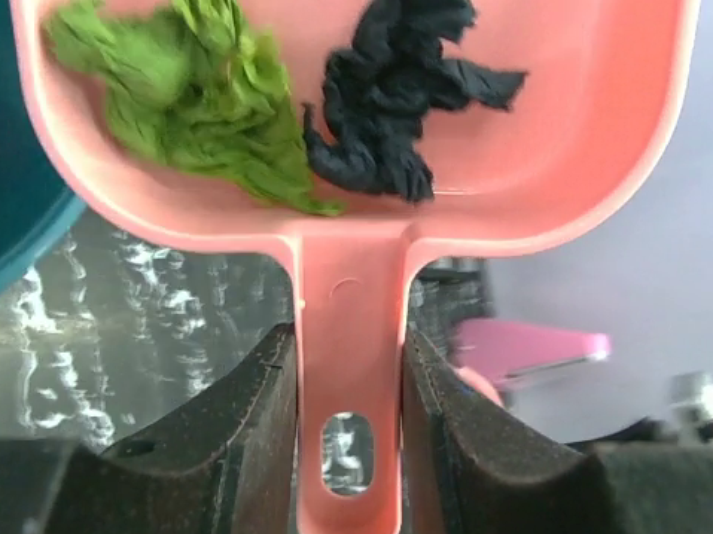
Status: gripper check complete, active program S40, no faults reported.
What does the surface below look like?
It is a dark grey surface with broken, whitish streaks.

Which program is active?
S40

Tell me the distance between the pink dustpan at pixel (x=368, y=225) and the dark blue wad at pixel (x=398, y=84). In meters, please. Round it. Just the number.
0.04

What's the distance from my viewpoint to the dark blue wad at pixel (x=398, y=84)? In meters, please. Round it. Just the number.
0.14

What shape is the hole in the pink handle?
A rounded oblong

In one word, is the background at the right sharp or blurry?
Blurry

